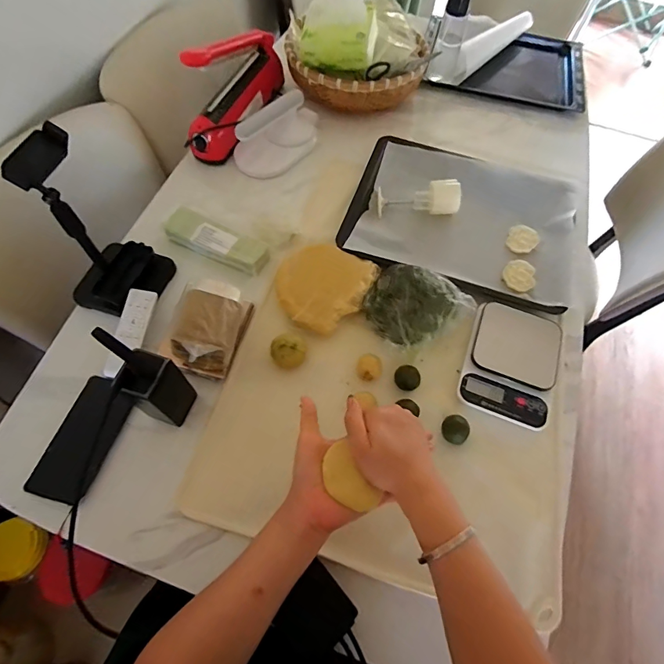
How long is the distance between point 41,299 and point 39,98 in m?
0.355

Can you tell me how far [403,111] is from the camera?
0.885m

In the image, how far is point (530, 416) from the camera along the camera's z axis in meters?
0.559

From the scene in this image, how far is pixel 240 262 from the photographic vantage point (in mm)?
665

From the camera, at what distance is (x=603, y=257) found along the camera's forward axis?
45.85 inches

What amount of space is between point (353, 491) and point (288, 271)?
361 millimetres

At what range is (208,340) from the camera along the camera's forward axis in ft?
1.667

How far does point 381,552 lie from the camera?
0.504 meters

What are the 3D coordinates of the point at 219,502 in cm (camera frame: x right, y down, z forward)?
(-14.4, 22.0, 51.5)

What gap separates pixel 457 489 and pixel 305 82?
0.808 m

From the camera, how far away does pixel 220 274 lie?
67.4cm

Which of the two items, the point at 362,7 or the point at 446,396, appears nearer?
the point at 446,396

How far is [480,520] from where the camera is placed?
528mm

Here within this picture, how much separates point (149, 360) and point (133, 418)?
5.72 inches

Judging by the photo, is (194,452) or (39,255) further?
(39,255)

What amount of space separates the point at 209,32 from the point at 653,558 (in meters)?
1.764

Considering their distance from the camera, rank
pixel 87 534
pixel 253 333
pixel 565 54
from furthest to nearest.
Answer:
pixel 565 54
pixel 253 333
pixel 87 534

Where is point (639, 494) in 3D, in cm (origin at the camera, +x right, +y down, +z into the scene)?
(94.2, 49.9, 122.6)

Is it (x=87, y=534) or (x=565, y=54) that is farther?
(x=565, y=54)

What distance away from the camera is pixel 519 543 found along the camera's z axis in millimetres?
511

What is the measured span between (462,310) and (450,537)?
34.1cm

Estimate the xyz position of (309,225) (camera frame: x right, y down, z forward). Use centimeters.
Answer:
(-4.0, -19.0, 71.5)

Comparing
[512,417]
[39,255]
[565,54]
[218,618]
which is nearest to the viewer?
[218,618]
